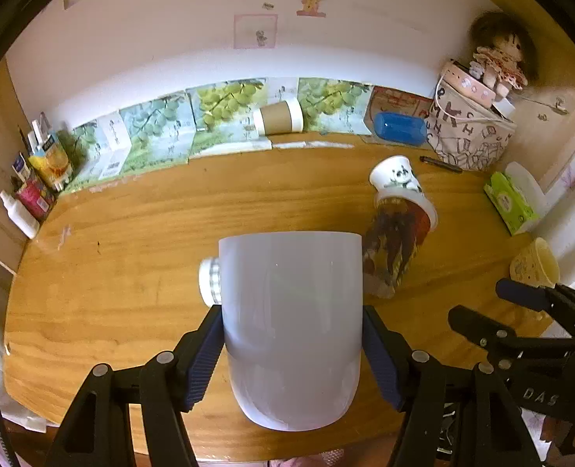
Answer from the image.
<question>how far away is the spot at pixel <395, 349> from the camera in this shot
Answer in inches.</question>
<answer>2.9</answer>
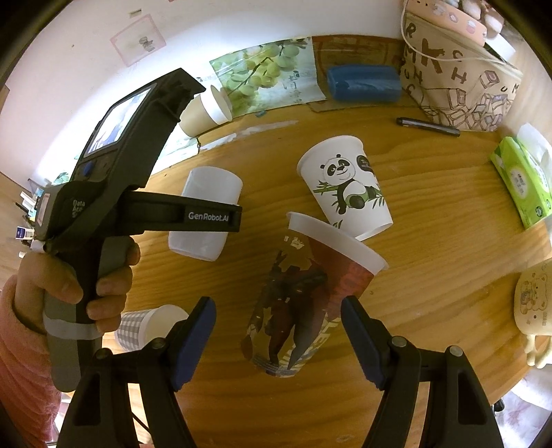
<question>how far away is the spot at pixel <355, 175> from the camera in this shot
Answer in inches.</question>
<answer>6.2</answer>
